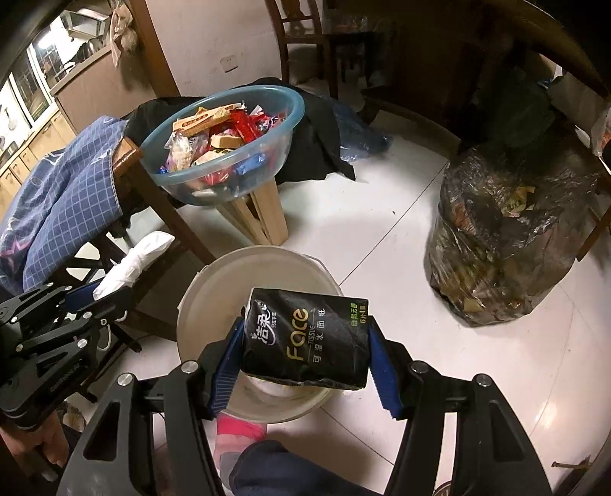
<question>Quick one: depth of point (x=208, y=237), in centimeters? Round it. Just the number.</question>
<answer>71</answer>
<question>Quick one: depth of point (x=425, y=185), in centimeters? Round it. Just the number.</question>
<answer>72</answer>
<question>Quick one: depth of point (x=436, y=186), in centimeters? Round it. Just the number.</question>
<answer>71</answer>
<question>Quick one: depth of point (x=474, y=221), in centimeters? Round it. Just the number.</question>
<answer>34</answer>
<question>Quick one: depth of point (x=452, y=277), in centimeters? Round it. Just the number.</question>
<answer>48</answer>
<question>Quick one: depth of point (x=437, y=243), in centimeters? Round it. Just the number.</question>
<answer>52</answer>
